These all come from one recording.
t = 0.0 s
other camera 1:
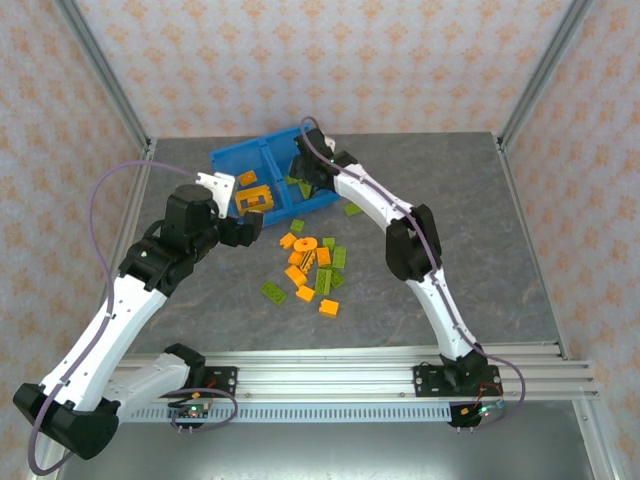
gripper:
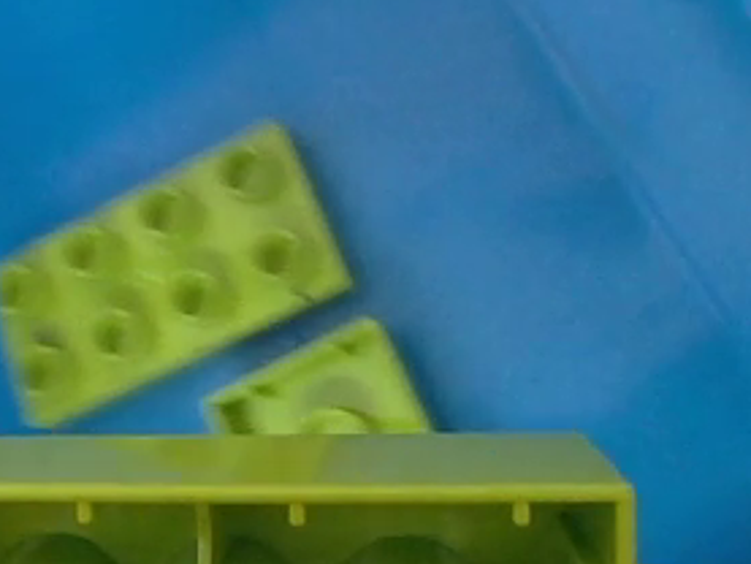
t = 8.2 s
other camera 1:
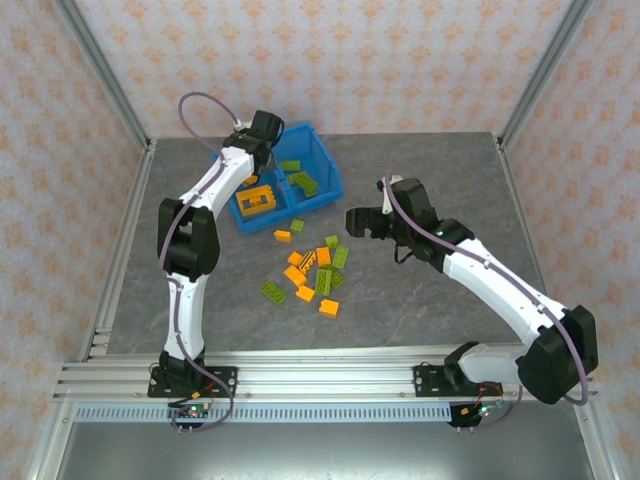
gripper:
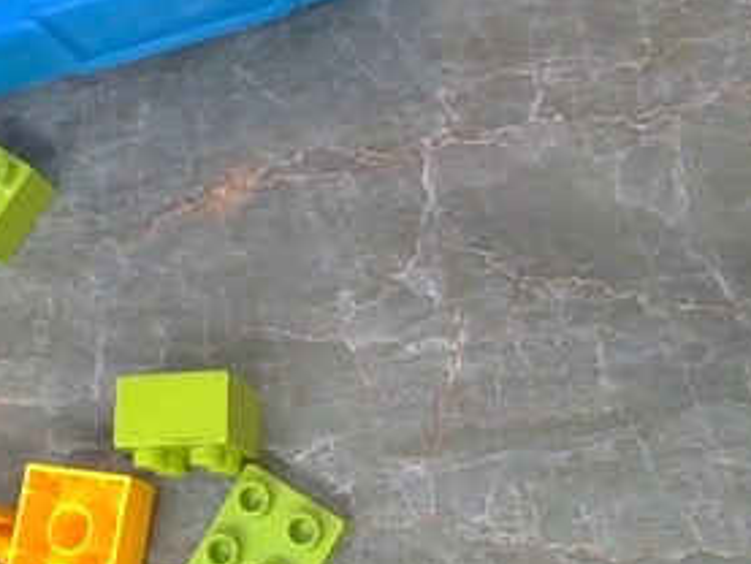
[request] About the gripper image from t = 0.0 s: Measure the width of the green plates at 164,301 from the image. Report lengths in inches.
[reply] 1.2
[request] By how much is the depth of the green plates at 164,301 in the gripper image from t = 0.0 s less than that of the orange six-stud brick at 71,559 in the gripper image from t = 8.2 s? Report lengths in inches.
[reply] 4.1
